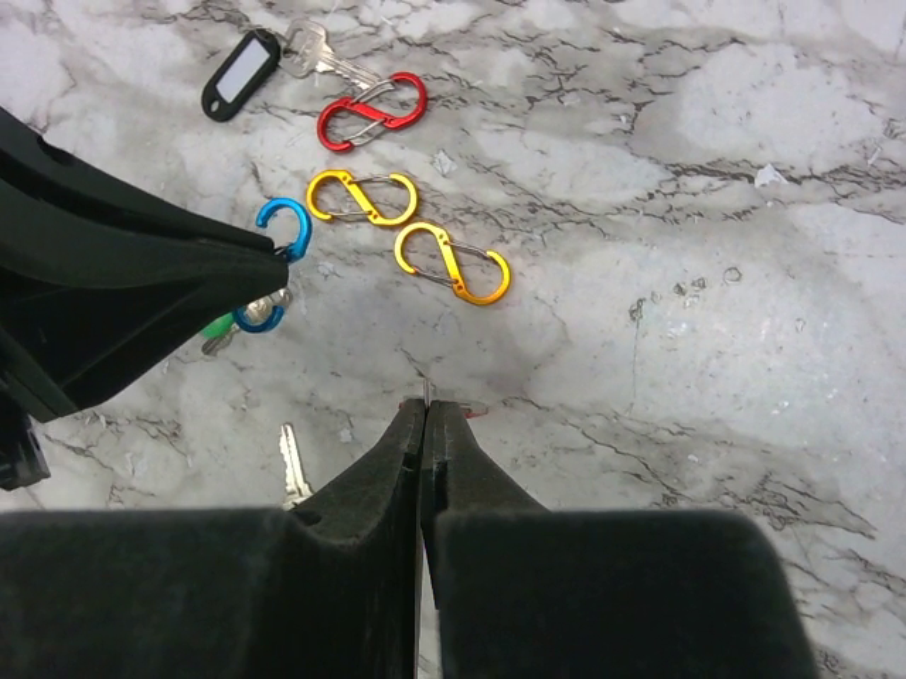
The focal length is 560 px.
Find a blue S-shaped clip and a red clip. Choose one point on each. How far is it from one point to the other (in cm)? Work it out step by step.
Blue S-shaped clip: pixel (293, 251), depth ≈ 20.4 cm
Red clip: pixel (354, 105), depth ≈ 23.7 cm
Difference across the image ≈ 7.0 cm
Depth difference = 23.7 - 20.4 = 3.3 cm
Straight-line distance = sqrt(difference across the image^2 + depth difference^2) = sqrt(7.0^2 + 3.3^2) = 7.7 cm
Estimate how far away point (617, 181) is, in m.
0.21
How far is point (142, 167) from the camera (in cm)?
27.2
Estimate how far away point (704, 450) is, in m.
0.20
